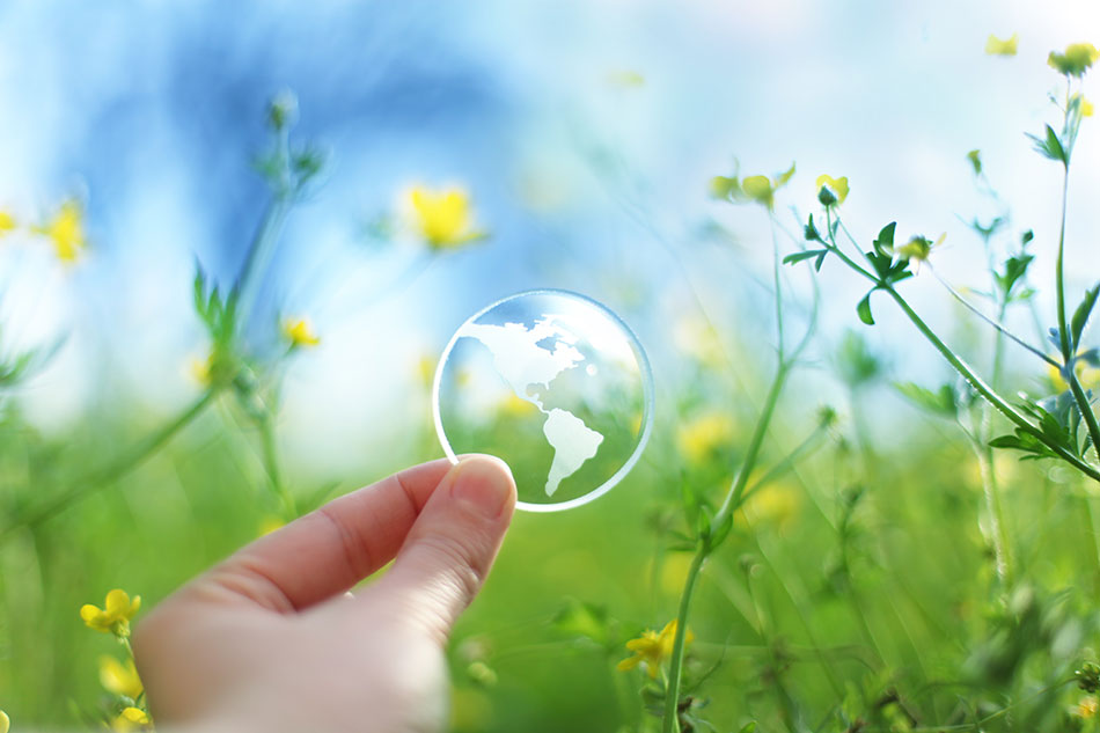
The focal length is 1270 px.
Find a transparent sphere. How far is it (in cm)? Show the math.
Position in the image: (547, 395)
Opposite edges: (459, 330), (637, 460)
Size in pixels = √((637 − 459)² + (460 − 330)²) = 220 px
True size ≈ 4.9 cm
Distance from the camera = focal length × true size ÷ size in pixels = 1270 × 4.9 ÷ 220 = 28.3 cm
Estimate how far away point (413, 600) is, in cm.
23.5
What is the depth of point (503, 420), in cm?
28.6
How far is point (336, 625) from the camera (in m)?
0.225
